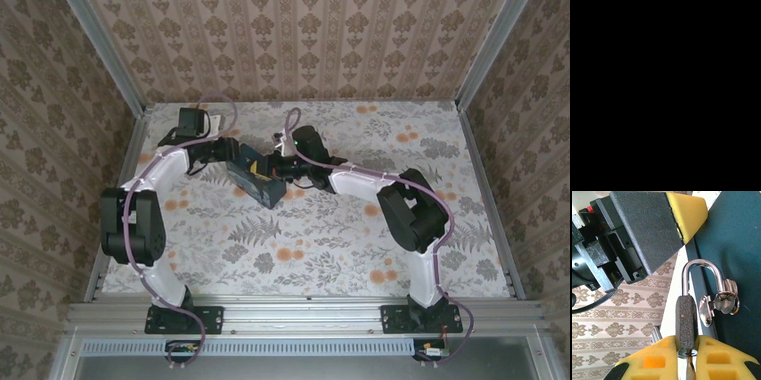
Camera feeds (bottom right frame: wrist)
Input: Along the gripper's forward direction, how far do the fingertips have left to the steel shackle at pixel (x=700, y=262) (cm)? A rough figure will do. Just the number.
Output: 4
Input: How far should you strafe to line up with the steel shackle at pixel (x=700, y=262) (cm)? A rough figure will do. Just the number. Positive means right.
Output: 1
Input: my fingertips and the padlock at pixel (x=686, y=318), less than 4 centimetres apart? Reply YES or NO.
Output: YES
